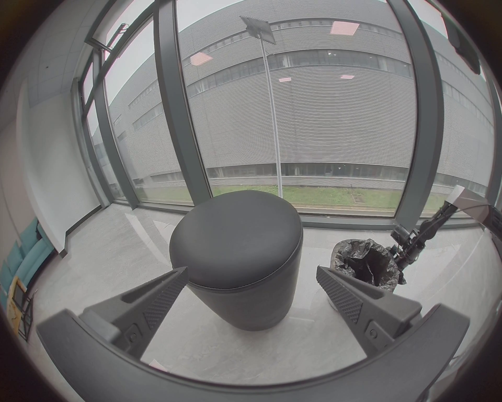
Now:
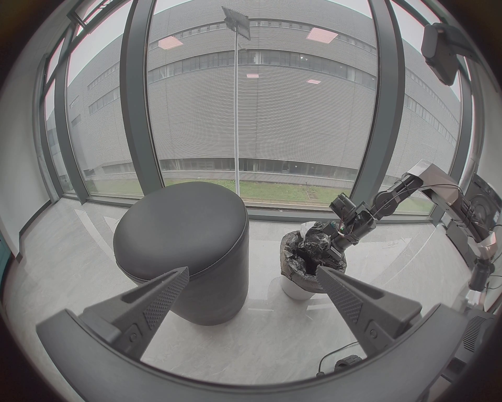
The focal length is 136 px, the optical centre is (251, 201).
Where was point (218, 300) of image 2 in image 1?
[268, 308]
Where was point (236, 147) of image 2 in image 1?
[277, 152]
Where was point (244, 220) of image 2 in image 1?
[300, 230]
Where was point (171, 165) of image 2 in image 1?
[214, 173]
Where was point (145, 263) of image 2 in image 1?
[202, 272]
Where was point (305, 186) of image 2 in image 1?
[350, 189]
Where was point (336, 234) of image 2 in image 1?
moved
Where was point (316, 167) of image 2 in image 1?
[361, 168]
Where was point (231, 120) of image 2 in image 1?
[270, 126]
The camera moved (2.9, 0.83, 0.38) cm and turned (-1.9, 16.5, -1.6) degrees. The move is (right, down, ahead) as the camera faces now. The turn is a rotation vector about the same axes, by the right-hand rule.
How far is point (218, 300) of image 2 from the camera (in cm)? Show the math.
Same point in image 1: (268, 308)
Lens distortion: too large to triangulate
Depth by eye ≈ 25.3 cm
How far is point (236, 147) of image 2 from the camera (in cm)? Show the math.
Same point in image 1: (277, 152)
Lens distortion: small
Corrected for the turn = (277, 152) rotated by (1.9, -16.5, 1.6) degrees = (239, 148)
Shift in x = 239 - 236 = 3 px, too small to triangulate
Depth by eye ≈ 75.0 cm
